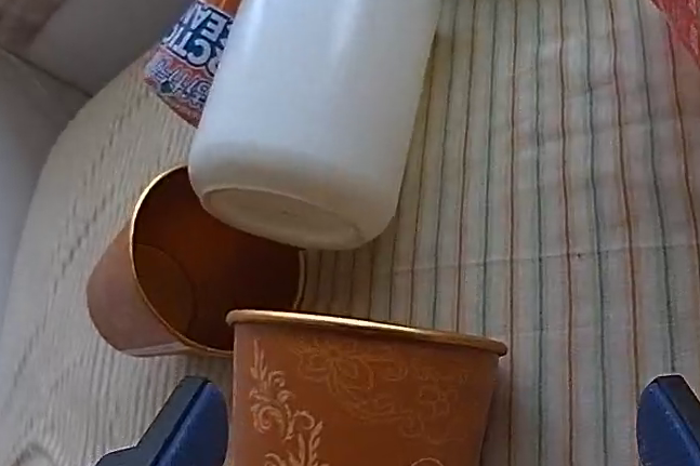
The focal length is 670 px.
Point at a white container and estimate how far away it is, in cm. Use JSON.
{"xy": [298, 156], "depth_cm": 18.6}
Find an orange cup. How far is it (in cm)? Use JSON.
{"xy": [358, 424], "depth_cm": 13.4}
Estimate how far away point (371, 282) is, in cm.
22.7
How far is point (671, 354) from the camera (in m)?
0.153
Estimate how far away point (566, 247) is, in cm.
18.4
